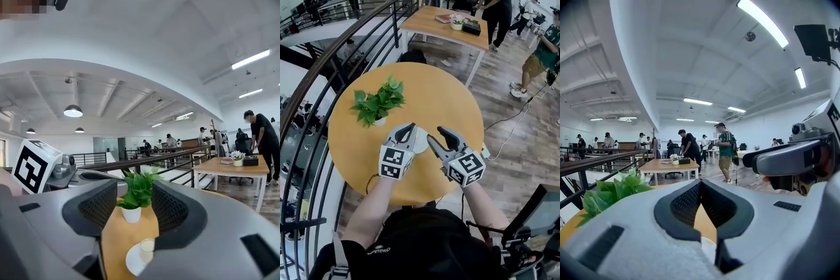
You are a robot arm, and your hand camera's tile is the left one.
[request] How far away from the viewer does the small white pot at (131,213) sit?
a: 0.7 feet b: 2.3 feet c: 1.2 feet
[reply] c
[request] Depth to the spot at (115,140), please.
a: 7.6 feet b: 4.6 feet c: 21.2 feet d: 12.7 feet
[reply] c
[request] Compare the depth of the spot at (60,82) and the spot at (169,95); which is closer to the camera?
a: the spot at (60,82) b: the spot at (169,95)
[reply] b
